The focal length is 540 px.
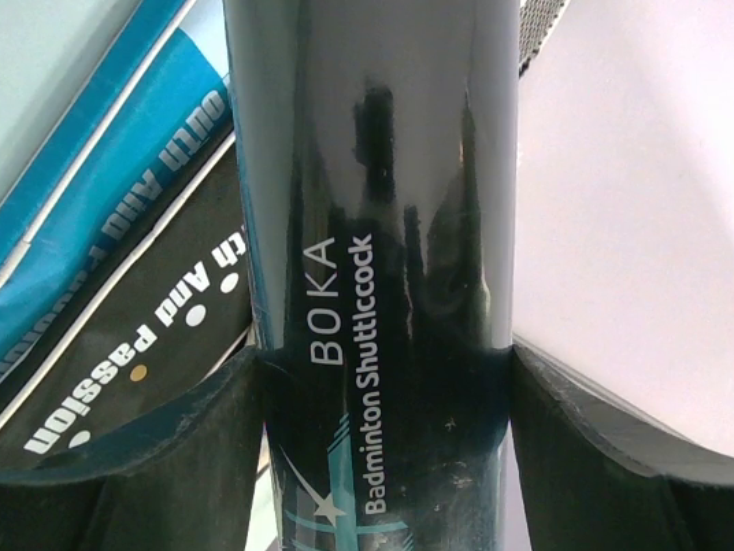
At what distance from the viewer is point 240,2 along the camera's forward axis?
109 mm

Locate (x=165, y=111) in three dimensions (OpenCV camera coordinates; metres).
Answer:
(-0.080, -0.065, 0.220)

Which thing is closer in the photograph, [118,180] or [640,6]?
[118,180]

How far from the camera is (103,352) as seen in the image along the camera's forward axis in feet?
0.769

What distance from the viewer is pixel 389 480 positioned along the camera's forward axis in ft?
0.388

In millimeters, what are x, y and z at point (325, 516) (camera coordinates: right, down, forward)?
(-10, 56, 122)

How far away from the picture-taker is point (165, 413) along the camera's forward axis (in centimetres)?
9.6

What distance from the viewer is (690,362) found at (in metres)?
0.806

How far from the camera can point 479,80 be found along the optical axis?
4.25 inches

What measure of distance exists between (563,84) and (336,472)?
24.74 inches

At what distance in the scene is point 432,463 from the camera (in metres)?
0.120

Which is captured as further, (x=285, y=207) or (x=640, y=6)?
(x=640, y=6)

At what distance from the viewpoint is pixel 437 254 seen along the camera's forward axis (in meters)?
0.110

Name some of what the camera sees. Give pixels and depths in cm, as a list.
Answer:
- black tube [381, 209]: 10.7 cm

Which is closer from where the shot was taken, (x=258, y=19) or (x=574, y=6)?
(x=258, y=19)

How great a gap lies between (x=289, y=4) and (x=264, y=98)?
0.058ft

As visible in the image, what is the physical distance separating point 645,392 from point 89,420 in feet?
3.084

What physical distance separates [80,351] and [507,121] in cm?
19.2
